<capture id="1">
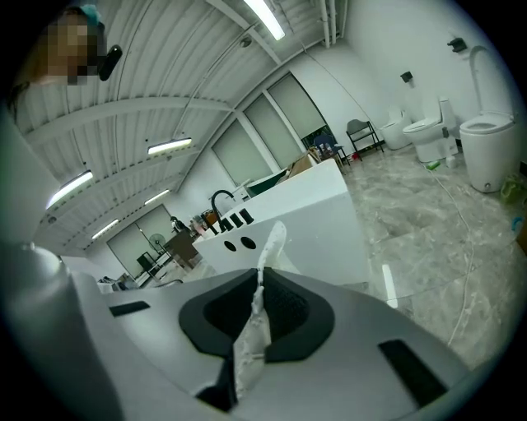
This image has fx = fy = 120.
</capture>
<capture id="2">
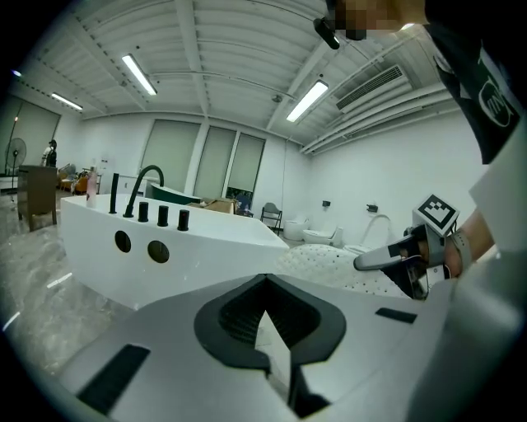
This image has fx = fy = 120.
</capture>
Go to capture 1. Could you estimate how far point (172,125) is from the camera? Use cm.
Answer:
224
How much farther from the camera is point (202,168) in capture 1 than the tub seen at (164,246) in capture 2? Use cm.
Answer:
424
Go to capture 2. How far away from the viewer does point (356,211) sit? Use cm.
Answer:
200
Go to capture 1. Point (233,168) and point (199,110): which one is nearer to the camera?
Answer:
point (199,110)
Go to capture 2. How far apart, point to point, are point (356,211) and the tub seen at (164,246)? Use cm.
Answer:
268
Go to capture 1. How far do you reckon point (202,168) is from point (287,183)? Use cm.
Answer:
469
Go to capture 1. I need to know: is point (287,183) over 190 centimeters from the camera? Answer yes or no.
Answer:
No
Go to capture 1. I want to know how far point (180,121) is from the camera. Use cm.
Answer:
206
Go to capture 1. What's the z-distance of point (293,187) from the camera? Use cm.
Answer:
81
